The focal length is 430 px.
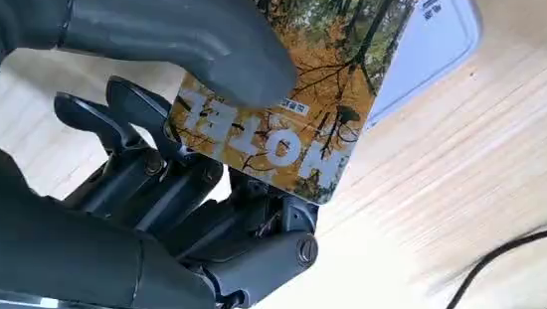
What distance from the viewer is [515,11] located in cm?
18.7

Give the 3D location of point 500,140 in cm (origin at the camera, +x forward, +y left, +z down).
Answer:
(23.6, -12.6, -0.8)

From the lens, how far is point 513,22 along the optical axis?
19.1 cm

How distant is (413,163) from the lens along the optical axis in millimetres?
234

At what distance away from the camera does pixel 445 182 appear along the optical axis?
25.0cm

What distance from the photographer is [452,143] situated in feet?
0.76

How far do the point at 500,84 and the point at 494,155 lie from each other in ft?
0.16

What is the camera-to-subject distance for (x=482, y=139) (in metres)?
0.23

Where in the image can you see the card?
[325,36]

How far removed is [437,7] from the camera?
149 millimetres

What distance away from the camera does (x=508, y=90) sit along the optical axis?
215 millimetres

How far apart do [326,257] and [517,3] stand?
175mm

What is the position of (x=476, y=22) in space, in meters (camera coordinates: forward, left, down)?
(0.155, -0.075, -0.049)
